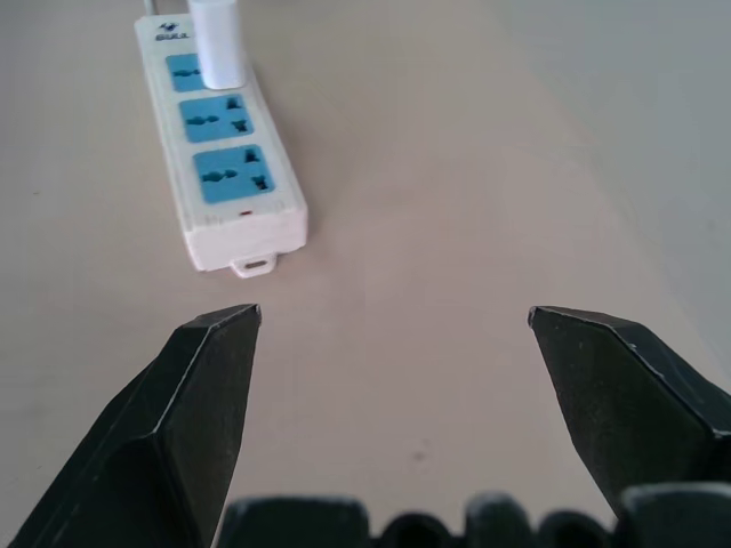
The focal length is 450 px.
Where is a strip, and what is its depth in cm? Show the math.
Pixel: (223, 161)
Edges: (165, 156), (274, 126)
Size in the image = √((274 − 165)² + (156 − 126)²) = 113 px
True size ≈ 5.8 cm
Distance = focal length × true size / size in the image = 450 × 5.8 / 113 = 23.1 cm
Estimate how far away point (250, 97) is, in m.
0.253
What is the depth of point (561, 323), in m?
0.092
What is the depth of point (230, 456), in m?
0.081
